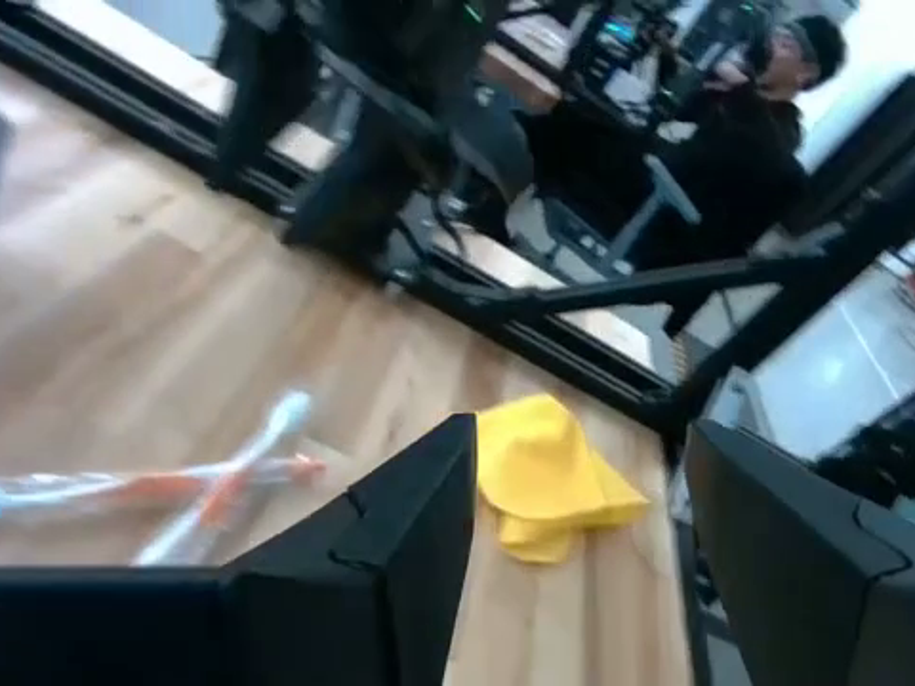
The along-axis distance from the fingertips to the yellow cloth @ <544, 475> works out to 31 cm.
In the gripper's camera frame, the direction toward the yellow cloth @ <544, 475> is down.
